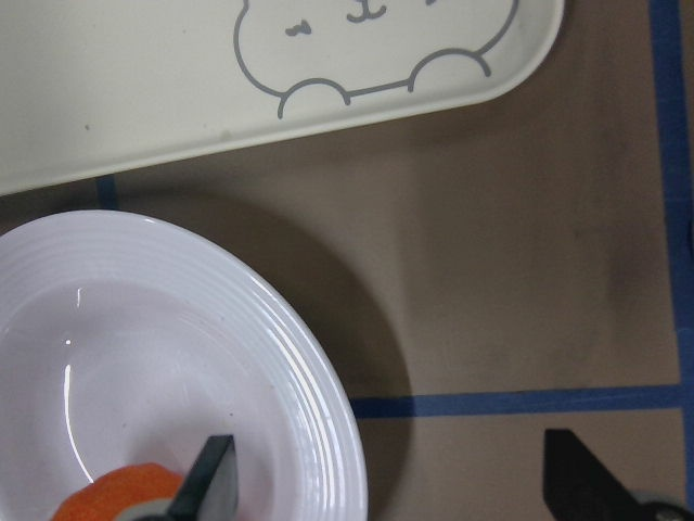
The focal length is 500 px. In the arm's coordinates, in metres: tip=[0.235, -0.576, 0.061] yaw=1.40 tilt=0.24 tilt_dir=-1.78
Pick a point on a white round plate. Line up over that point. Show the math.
White round plate: at (148, 344)
Spot straight below the gripper: (411, 384)
Error right in the picture ≈ -0.124 m
Error up in the picture ≈ 0.014 m
Picture right, in the arm's axes = (cos(yaw), sin(yaw)) = (cos(1.40), sin(1.40)) = (0.170, 0.985)
Picture up, in the arm's axes = (-sin(yaw), cos(yaw)) = (-0.985, 0.170)
Move = error right × picture right + error up × picture up = -0.124 × (0.170, 0.985) + 0.014 × (-0.985, 0.170) = (-0.035, -0.120) m
New position = tip + move = (0.235, -0.576) + (-0.035, -0.120) = (0.200, -0.696) m
Distance to move = √((-0.035)² + (-0.120)²) = 0.125 m
Lined up before the move (within 0.02 m)? 0.125 ≥ 0.02, so no
